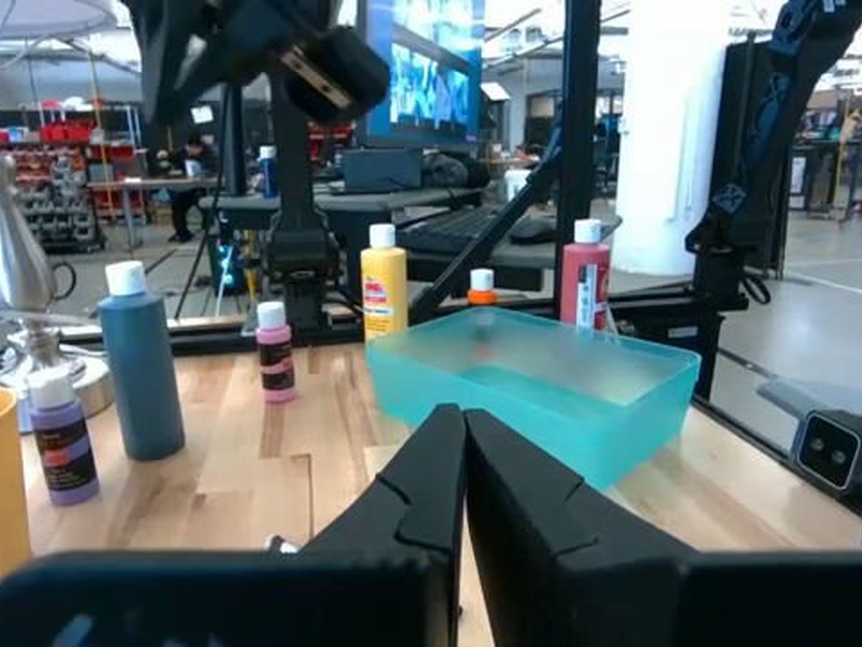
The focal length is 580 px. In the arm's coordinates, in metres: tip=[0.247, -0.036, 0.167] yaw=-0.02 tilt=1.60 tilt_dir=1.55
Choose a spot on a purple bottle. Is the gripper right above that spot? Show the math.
Purple bottle: pixel (54, 405)
Spot straight below the gripper: below the image
Offset right in the image ≈ -0.270 m
Offset up in the image ≈ 0.282 m
Image right, in the arm's axes = (cos(yaw), sin(yaw)) = (cos(-0.02), sin(-0.02)) = (1.000, -0.020)
Image up, in the arm's axes = (-sin(yaw), cos(yaw)) = (0.020, 1.000)
Move = offset right × image right + offset up × image up = -0.270 × (1.000, -0.020) + 0.282 × (0.020, 1.000) = (-0.264, 0.287) m
Goal = tip + move = (0.247, -0.036) + (-0.264, 0.287) = (-0.017, 0.251) m
Distance to move = √((-0.264)² + 0.287²) = 0.390 m
Lined up (within 0.02 m)? 0.390 ≥ 0.02, so no
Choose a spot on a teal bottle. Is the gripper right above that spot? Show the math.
Teal bottle: pixel (135, 324)
Spot straight below the gripper: below the image
Offset right in the image ≈ -0.230 m
Offset up in the image ≈ 0.339 m
Image right, in the arm's axes = (cos(yaw), sin(yaw)) = (cos(-0.02), sin(-0.02)) = (1.000, -0.020)
Image up, in the arm's axes = (-sin(yaw), cos(yaw)) = (0.020, 1.000)
Move = offset right × image right + offset up × image up = -0.230 × (1.000, -0.020) + 0.339 × (0.020, 1.000) = (-0.223, 0.344) m
Goal = tip + move = (0.247, -0.036) + (-0.223, 0.344) = (0.024, 0.308) m
Distance to move = √((-0.223)² + 0.344²) = 0.410 m
Lined up (within 0.02 m)? 0.410 ≥ 0.02, so no
